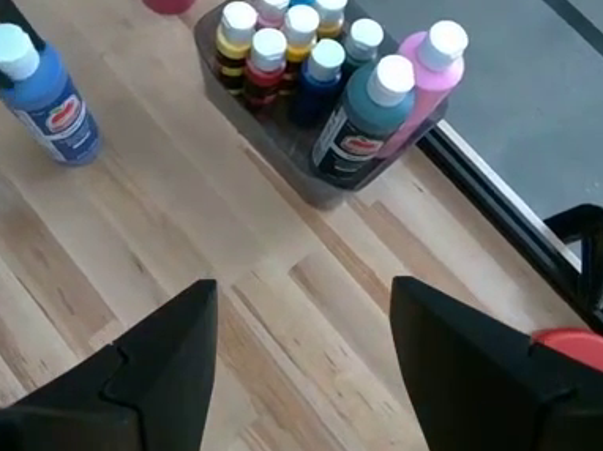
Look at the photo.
Does the grey-blue paint bottle @ <41, 98> come before or after the image centre in a left-to-right scan?
before
When the wrist drifts left in the image from above the tall pink bottle @ <434, 48>, is it going away from or toward the grey-blue paint bottle @ <41, 98>?
toward
